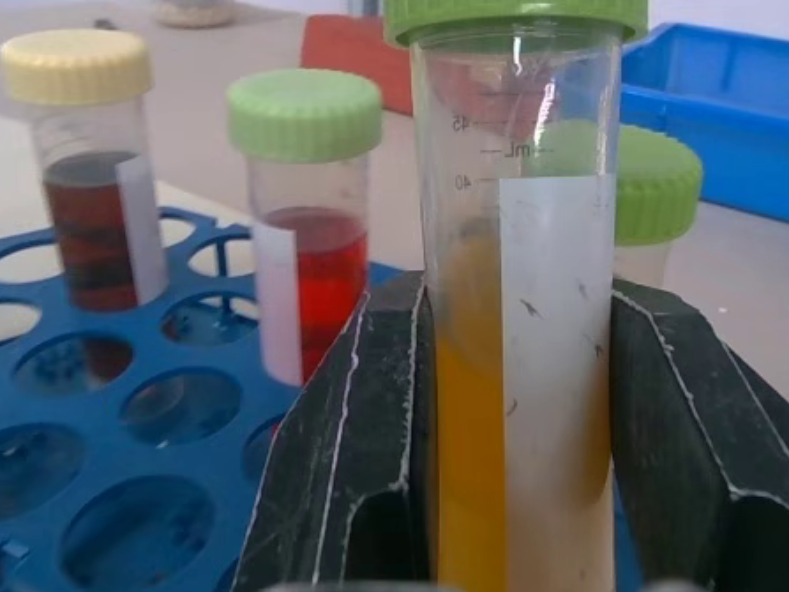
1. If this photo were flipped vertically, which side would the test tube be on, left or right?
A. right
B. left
A
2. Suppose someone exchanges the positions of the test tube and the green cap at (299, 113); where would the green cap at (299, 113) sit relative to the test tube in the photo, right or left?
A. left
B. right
B
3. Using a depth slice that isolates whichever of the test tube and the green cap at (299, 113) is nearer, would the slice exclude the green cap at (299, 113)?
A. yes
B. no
A
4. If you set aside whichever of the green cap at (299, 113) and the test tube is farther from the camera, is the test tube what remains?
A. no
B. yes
B
